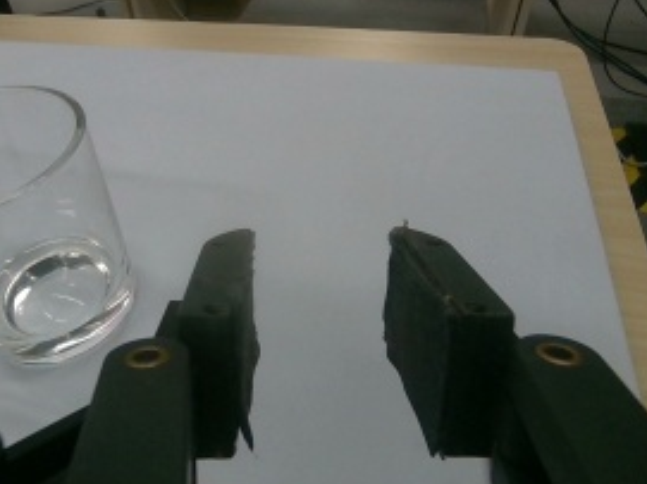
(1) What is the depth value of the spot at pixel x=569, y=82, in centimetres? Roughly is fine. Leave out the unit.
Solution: 37
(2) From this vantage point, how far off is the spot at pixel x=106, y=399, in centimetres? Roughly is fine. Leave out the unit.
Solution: 6
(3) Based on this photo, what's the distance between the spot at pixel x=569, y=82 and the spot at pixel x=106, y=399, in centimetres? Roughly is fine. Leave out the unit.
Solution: 39
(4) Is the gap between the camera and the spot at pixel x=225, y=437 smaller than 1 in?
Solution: No
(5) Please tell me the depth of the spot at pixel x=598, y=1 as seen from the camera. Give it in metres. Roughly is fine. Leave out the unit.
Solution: 1.99
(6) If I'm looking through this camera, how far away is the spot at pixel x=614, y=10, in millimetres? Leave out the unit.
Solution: 1892
